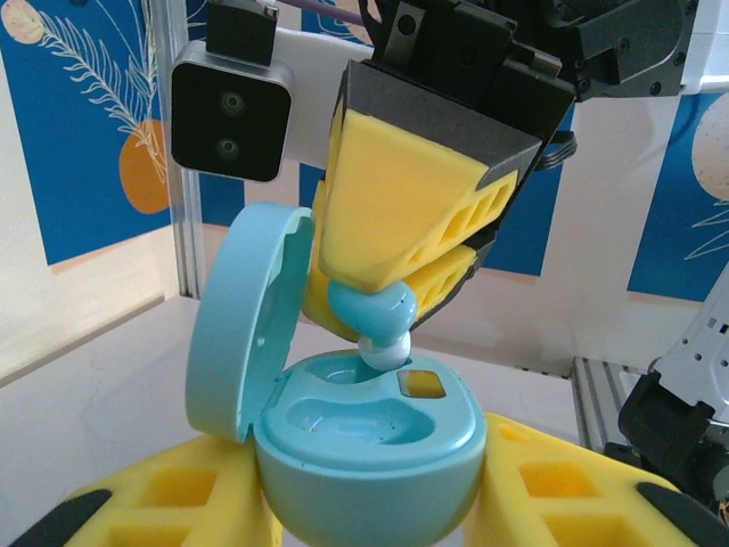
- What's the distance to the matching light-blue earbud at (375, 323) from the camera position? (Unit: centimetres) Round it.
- 10cm
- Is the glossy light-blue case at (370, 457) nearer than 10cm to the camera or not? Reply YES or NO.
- YES
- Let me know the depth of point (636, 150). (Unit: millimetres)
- 605mm
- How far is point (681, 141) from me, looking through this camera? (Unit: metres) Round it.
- 0.58m
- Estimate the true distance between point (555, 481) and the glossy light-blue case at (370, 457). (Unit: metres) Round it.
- 0.03m
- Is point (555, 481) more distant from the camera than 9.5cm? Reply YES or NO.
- NO
